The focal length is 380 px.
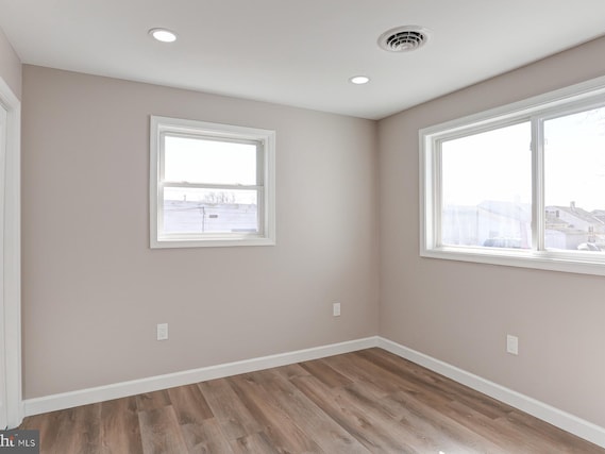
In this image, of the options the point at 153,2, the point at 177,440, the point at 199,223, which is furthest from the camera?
the point at 199,223

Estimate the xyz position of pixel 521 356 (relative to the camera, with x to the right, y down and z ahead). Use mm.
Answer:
(1547, 916, 2664)

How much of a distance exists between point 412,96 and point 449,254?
1.40 meters

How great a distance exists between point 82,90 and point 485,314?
136 inches

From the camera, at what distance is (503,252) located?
9.45 feet

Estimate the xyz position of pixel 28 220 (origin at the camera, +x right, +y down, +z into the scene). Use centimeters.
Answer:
(-188, -4, 262)

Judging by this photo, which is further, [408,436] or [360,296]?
[360,296]

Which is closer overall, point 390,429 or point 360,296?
point 390,429

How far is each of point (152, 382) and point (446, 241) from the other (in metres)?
2.74

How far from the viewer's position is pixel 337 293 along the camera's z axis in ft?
12.6

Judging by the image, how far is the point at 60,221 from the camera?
8.88 ft

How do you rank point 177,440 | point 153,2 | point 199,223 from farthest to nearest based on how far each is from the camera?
point 199,223 → point 177,440 → point 153,2

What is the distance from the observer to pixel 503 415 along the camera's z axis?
8.42 ft

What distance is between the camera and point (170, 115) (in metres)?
3.05

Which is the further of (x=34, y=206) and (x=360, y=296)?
(x=360, y=296)

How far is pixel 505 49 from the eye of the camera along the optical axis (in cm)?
238

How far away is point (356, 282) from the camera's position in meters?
3.95

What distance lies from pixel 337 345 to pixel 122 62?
305 centimetres

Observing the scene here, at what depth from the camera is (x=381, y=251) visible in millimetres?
4039

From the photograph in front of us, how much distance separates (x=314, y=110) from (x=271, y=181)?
0.84m

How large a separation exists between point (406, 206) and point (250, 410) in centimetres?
227

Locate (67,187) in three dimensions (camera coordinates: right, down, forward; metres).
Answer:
(-1.68, -0.28, 2.73)

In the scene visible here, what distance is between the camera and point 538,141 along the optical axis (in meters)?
2.63
